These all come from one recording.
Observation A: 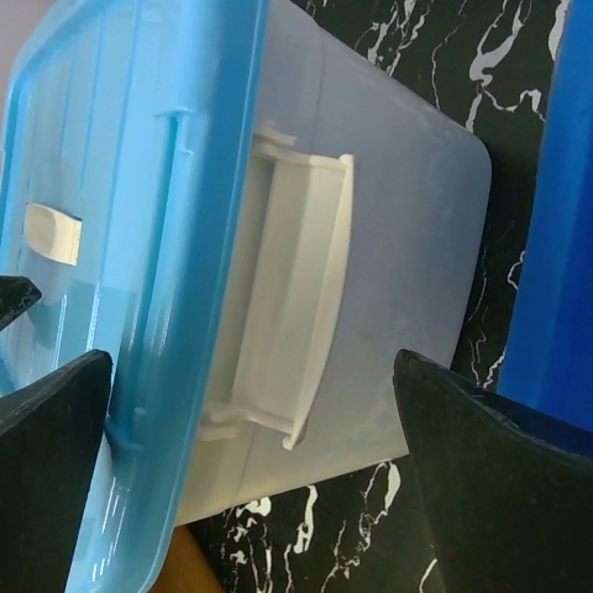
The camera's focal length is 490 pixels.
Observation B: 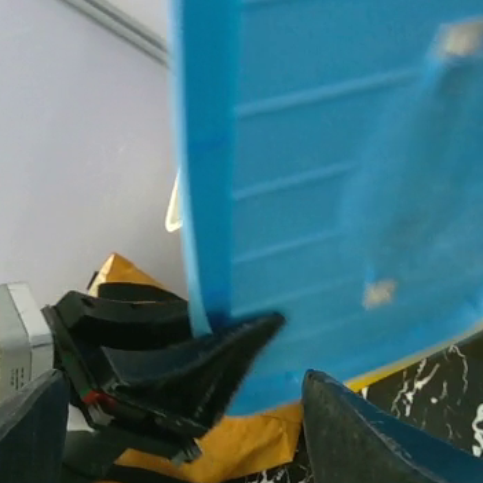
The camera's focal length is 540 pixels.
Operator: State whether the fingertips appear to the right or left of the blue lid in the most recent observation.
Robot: Left
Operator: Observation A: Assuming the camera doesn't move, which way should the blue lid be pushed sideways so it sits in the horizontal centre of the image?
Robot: Right
